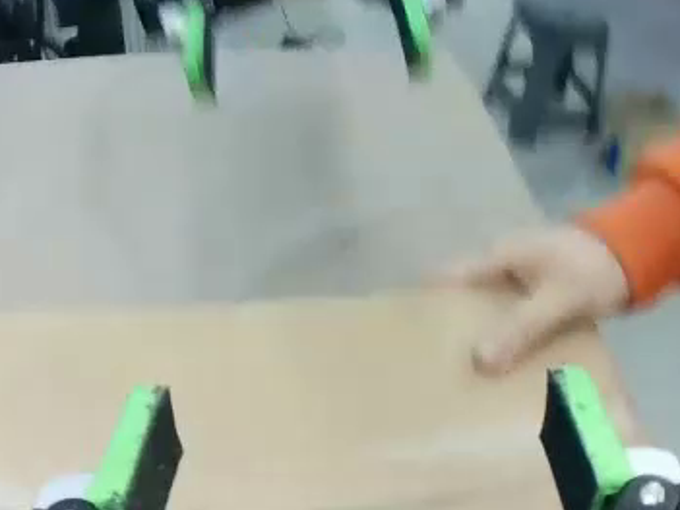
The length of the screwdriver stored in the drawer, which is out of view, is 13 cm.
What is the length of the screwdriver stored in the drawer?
The screwdriver is 13 cm long.
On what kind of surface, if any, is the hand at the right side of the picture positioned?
The hand is on or just above a light brown, flat surface.
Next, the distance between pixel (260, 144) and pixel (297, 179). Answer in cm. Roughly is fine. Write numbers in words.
Six centimetres.
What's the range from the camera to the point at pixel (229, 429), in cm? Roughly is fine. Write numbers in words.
Thirty-one centimetres.
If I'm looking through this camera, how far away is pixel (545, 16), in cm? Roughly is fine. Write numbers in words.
One hundred ninety-five centimetres.
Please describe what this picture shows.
The picture shows a blurred view of a pale tabletop with a light brown area in the foreground, a hand in an orange sleeve reaching in from the right, green and black gripper fingers at the edges, and a grey stool in the background.
